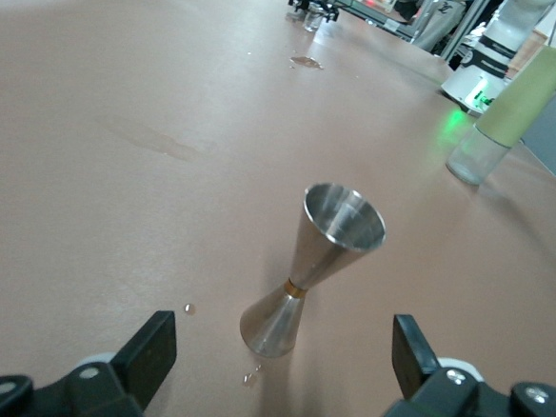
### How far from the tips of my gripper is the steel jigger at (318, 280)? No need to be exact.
Estimated at 5 cm.

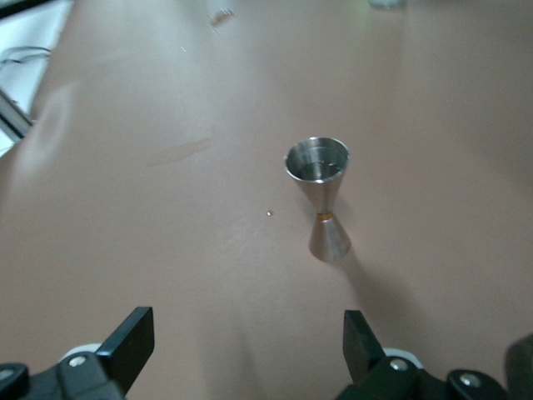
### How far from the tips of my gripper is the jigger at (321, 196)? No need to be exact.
Estimated at 12 cm.

